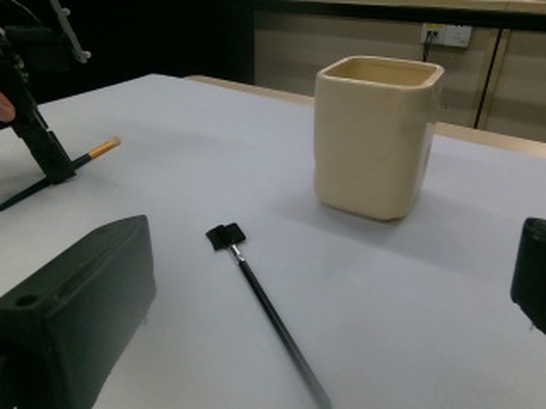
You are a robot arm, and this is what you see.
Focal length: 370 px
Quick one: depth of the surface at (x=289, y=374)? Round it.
Its depth is about 7 inches.
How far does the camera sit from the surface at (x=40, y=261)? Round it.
Estimated at 11 inches.
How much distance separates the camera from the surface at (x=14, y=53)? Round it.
It's about 12 inches away.
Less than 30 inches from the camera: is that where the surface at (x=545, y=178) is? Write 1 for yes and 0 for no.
1
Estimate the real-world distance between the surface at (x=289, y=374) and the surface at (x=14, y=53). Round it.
Close to 13 inches.
